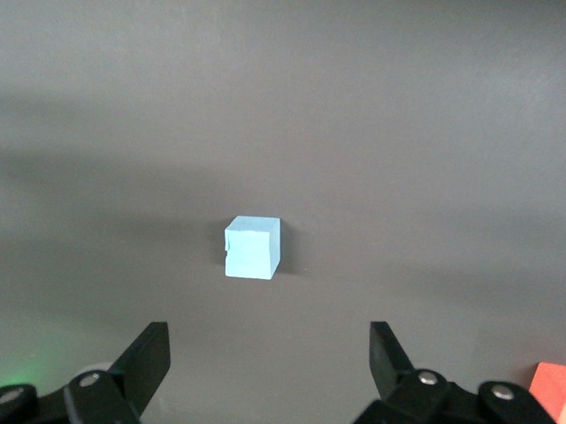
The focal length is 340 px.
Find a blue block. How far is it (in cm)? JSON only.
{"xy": [251, 247], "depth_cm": 41.2}
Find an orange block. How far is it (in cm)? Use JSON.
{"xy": [552, 389], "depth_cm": 43.9}
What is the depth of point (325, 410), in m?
0.54
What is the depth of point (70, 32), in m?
0.42
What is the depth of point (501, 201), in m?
0.41
